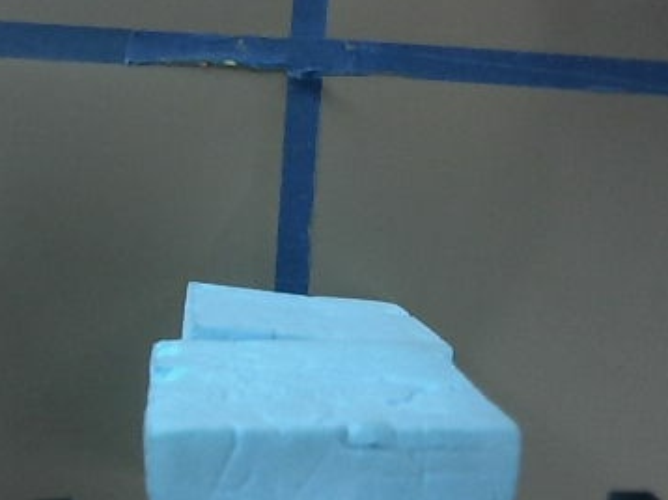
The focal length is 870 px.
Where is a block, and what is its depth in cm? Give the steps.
Pixel: (331, 480)
Endpoints: (150, 494), (514, 494)
Size in the image = 514 - 150 = 364 px
Physical size: about 7.6 cm
Depth = focal length * physical size / size in the image = 870 * 7.6 / 364 = 18.2 cm
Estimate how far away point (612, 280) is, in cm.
28.6
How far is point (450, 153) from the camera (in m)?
0.279
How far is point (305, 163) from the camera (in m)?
0.277
